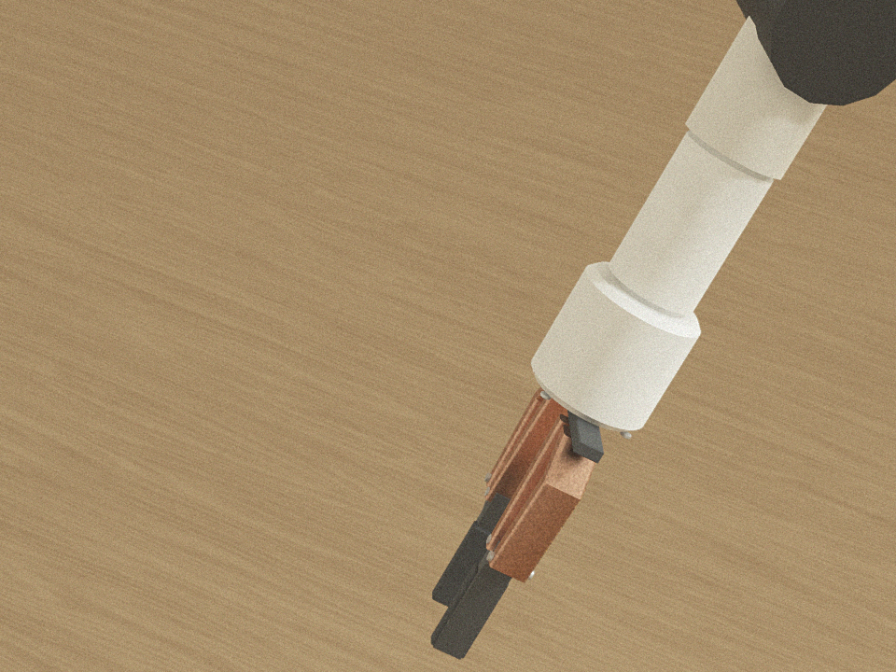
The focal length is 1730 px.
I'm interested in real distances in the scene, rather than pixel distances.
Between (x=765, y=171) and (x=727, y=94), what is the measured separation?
0.115ft

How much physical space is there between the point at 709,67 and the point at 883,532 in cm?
186.1

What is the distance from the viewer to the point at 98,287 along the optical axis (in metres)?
3.269

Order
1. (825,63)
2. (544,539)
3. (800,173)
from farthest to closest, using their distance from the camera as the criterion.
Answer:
(800,173), (544,539), (825,63)

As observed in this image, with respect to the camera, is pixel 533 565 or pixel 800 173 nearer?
pixel 533 565

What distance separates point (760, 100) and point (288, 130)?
3.266 metres

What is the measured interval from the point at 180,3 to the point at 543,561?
2176mm

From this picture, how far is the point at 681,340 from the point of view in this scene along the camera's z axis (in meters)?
0.731

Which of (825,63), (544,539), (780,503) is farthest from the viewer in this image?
(780,503)

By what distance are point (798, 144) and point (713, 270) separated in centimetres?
6.3

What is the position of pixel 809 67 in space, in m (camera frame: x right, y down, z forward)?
(0.142, -0.105, 0.680)

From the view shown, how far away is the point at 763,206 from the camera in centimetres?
391.1

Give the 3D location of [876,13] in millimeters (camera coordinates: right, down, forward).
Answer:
(166, -125, 669)

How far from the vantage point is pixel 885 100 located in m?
4.497

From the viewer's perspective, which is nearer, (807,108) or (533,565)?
(807,108)

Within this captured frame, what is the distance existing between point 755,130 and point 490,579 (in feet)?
0.753

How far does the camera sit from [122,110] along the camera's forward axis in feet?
12.699

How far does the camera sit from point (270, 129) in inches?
153.29

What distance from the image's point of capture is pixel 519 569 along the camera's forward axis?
0.749 m

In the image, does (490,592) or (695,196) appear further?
(490,592)

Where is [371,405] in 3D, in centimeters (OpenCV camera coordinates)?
(-13.7, 12.4, 307.5)

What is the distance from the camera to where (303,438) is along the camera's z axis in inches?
116.91

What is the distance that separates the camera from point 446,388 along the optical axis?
3150 millimetres
